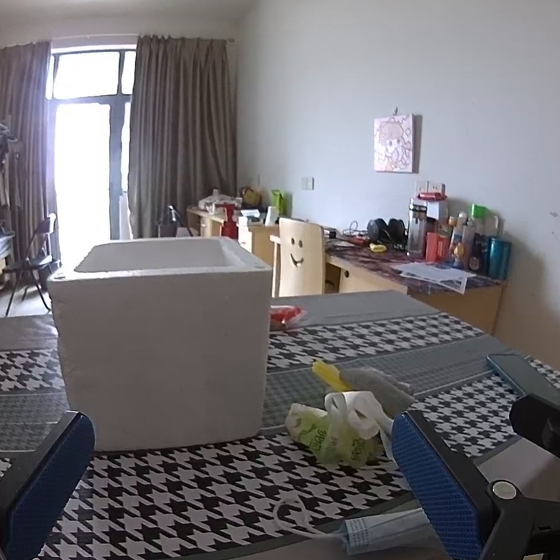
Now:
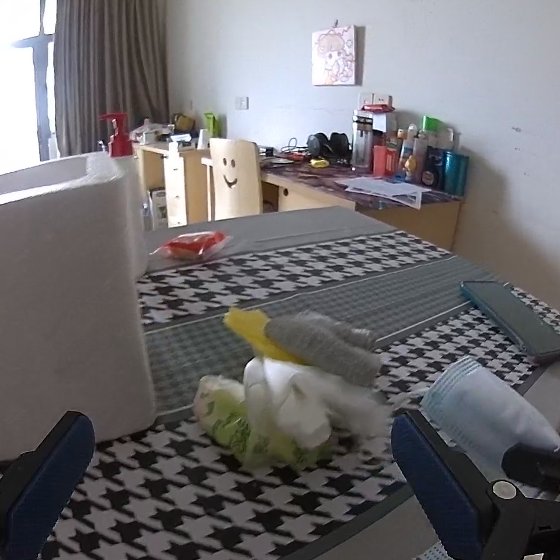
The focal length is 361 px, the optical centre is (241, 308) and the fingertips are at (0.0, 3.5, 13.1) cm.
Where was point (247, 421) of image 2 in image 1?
[324, 428]
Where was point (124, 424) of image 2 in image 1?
[236, 432]
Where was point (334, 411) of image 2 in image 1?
[383, 431]
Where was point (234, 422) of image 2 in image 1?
[314, 431]
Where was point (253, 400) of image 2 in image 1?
[332, 415]
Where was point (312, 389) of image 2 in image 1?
[369, 411]
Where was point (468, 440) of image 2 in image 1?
[472, 456]
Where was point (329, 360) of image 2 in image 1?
[381, 394]
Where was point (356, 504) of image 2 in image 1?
[394, 490]
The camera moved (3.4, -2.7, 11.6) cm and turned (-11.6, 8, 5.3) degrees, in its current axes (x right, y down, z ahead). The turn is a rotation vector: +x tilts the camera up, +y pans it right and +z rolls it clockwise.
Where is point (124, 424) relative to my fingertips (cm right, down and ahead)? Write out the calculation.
In image 1: (236, 432)
Lens distortion: too large to triangulate
Depth ≈ 21.3 cm
Right of the camera ≈ -7.5 cm
Down from the camera ≈ 7.4 cm
Offset = (right, down, depth) - fingertips = (-7.5, 7.4, 21.3) - (0.0, 3.5, 13.1) = (-7.5, 3.9, 8.2) cm
If I closed now, would that point be between the fingertips? no
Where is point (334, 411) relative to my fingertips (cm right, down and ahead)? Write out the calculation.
In image 1: (383, 431)
Lens distortion: too large to triangulate
Depth ≈ 17.2 cm
Right of the camera ≈ 4.7 cm
Down from the camera ≈ 5.2 cm
Offset = (right, down, depth) - fingertips = (4.7, 5.2, 17.2) - (0.0, 3.5, 13.1) = (4.7, 1.7, 4.1) cm
If I closed now, would that point be between the fingertips? no
